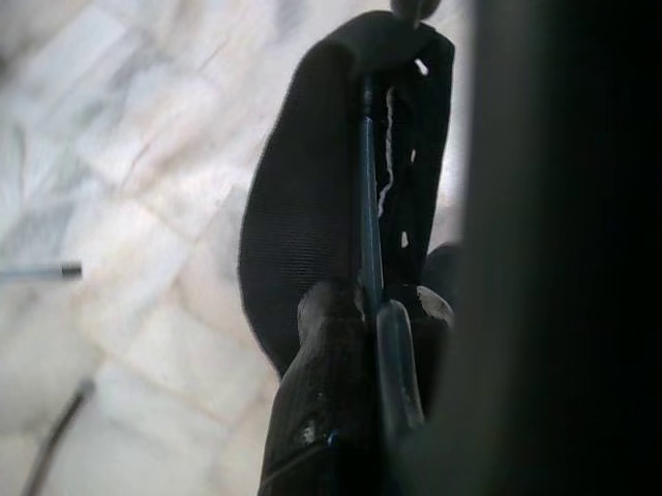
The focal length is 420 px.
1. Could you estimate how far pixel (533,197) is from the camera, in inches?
2.9 inches.
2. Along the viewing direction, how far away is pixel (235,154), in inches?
31.4 inches.
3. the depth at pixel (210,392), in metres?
0.757 metres.
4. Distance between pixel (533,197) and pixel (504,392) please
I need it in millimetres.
34 millimetres.
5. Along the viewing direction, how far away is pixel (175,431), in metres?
0.761 metres.
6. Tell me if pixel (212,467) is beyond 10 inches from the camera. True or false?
True.
